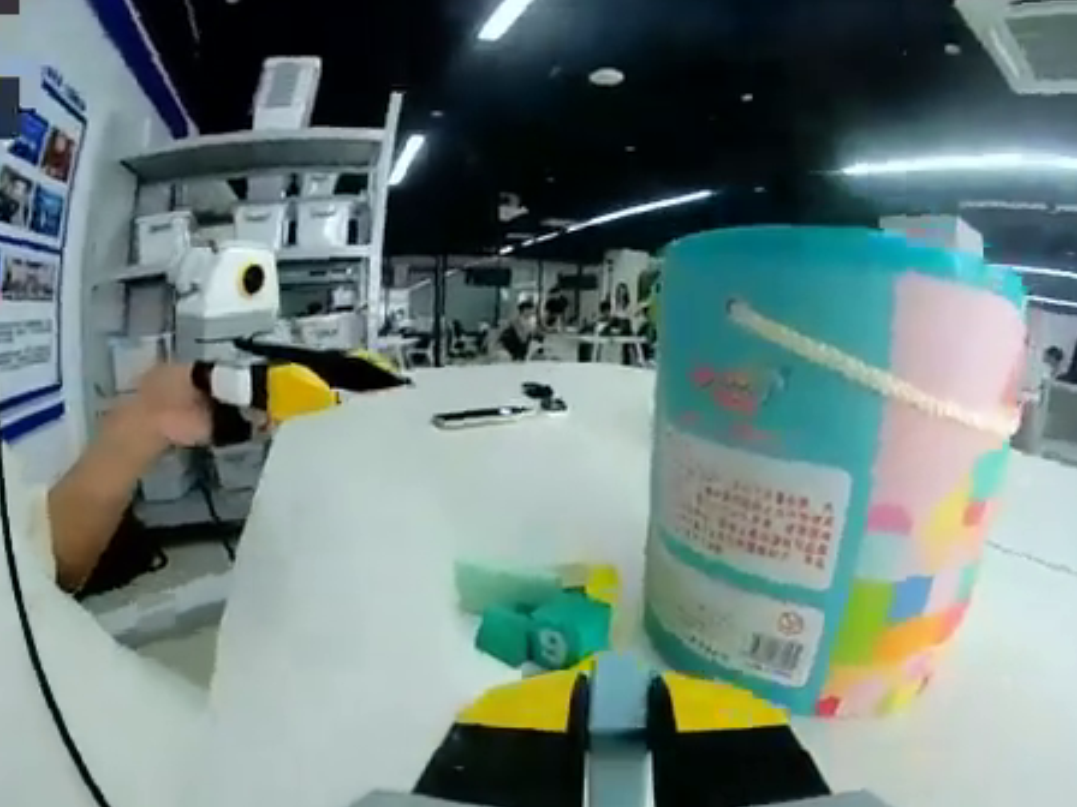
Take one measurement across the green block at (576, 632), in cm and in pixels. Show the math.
Real span ≈ 3.6 cm
Opposite edges: (533, 628), (607, 635)
Span in pixels = √((607 - 533)² + (635 - 628)²) = 74 px
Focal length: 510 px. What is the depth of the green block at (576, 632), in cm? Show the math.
Depth = focal length × real span / span in pixels = 510 × 3.6 / 74 = 24.8 cm
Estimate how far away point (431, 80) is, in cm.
286.8
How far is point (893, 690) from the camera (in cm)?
18.7
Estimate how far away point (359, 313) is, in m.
2.210
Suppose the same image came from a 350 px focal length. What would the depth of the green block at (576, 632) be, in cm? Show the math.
Depth = focal length × real span / span in pixels = 350 × 3.6 / 74 = 17.0 cm
